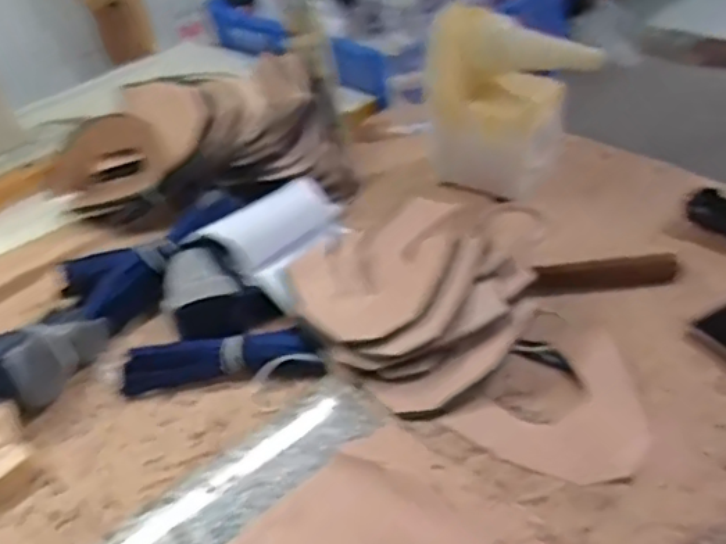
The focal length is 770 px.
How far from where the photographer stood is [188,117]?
3.038 ft

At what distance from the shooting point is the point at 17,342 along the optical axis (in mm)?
717

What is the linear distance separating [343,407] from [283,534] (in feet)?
0.40

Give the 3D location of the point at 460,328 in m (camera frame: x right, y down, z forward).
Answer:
(0.084, 0.049, 0.672)

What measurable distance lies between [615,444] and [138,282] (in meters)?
0.50

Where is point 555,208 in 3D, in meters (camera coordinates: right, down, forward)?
(0.221, -0.072, 0.884)

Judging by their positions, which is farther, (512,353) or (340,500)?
(512,353)

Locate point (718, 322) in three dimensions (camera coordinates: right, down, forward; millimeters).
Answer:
(338, 48, 737)

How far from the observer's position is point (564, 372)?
26.51 inches

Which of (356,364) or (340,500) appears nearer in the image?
(340,500)

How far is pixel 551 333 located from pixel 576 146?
29.6 cm

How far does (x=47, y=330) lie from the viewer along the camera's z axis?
736 millimetres

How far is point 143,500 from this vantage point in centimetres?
62.1

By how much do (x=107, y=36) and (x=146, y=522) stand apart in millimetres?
2173

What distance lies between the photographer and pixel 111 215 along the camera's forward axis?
961 mm

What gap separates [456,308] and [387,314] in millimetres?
65

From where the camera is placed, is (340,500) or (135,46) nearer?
(340,500)

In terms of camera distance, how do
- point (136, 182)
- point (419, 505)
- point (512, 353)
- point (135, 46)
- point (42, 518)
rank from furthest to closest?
1. point (135, 46)
2. point (136, 182)
3. point (512, 353)
4. point (42, 518)
5. point (419, 505)

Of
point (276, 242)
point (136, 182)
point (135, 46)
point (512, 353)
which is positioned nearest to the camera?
point (512, 353)

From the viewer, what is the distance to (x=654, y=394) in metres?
0.65

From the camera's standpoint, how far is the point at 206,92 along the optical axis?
0.97 m

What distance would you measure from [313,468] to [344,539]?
6.9 centimetres

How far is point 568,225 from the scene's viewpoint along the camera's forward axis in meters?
0.88
